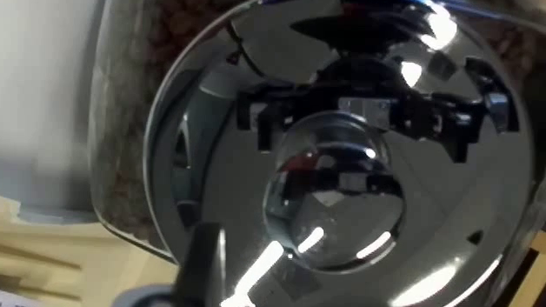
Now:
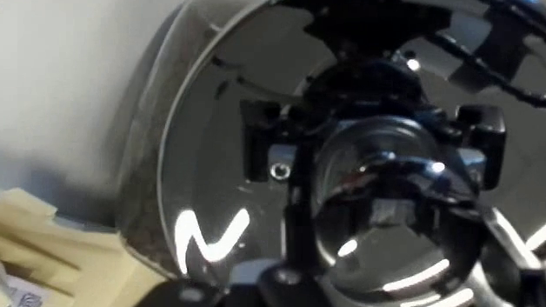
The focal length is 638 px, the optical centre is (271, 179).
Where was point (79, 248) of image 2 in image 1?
[70, 244]
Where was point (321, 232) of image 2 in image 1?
moved
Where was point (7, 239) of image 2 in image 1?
out of view
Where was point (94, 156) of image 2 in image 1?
[63, 131]
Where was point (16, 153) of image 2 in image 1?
out of view
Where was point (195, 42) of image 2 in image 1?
out of view
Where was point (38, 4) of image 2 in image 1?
out of view
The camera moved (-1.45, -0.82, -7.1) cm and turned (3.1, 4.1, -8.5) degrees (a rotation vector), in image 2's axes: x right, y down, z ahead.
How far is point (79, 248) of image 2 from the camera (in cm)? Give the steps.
Match in image 1: (70, 244)
Lens distortion: small
Corrected for the turn = (70, 244) rotated by (-3.1, -4.1, 8.5) degrees = (7, 246)
Disparity in x = 7 − 79 = -72 px
Pixels from centre = 7 − 271 = -264 px
Depth = (focal length × move right − pixels from centre × move ahead) / disparity = (638 × (-1.45) − (-264) × (-7.1)) / (-72) = (-925.1 − 1874.4) / (-72) = -2799.5 / (-72) = 38.9 cm
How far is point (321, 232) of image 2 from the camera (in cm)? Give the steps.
Match in image 1: it moved, so can't triangulate
Depth ≈ 15.4 cm
